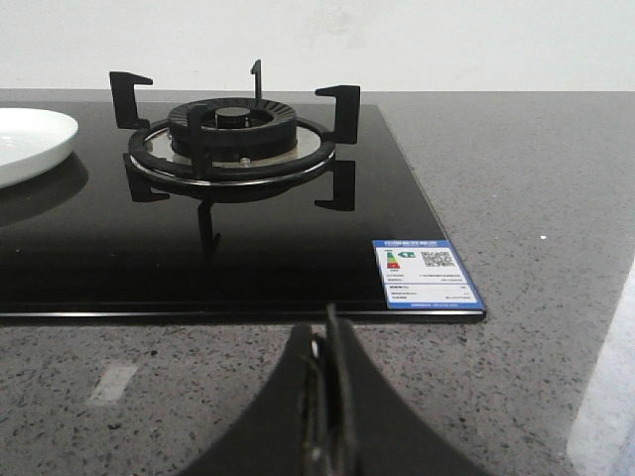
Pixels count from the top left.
The distance between the lens and the surface at (x=276, y=297) is 10 inches.
Of the pair the surface at (x=427, y=183) and the surface at (x=527, y=58), the one farther out is the surface at (x=527, y=58).
The surface at (x=98, y=43) and the surface at (x=427, y=183) are 20 inches apart.
The surface at (x=98, y=43) is at a depth of 26 inches.
The depth of the surface at (x=63, y=82) is 27 inches.
